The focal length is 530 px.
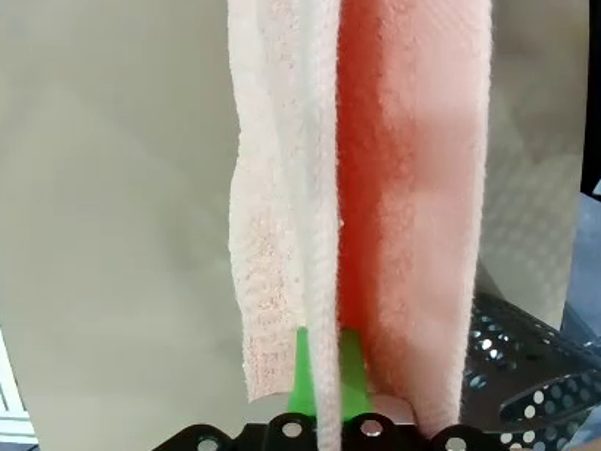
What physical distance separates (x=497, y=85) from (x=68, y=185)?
0.400 metres

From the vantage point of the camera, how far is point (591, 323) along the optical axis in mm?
1631

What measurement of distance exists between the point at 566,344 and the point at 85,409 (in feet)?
1.502

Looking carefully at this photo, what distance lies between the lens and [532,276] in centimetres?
52.7

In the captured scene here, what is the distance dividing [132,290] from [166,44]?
0.724ft

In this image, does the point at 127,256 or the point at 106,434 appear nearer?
the point at 127,256

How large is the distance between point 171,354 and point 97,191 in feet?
0.562

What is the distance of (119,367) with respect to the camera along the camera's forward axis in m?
0.493

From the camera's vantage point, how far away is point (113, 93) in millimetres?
420

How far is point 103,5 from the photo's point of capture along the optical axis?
397 mm

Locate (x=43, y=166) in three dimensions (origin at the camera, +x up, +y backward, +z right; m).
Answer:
(0.050, -0.428, -0.226)

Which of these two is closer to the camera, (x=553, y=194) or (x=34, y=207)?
(x=34, y=207)

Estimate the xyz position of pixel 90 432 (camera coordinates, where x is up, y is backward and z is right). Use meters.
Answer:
(-0.222, -0.511, -0.225)

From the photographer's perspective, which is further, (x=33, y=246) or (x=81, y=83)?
(x=33, y=246)

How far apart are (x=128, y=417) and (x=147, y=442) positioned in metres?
0.038

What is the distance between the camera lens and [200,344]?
49.7cm

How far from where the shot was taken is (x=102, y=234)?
1.486ft

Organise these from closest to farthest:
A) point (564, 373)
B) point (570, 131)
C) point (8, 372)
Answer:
point (564, 373) → point (570, 131) → point (8, 372)

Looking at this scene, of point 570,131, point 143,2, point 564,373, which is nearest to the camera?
point 564,373

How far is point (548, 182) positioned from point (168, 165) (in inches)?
14.51

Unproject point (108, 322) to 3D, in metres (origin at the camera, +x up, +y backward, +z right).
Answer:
(-0.092, -0.478, -0.183)

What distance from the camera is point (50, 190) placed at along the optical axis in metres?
0.435

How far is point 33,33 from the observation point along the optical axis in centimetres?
39.4
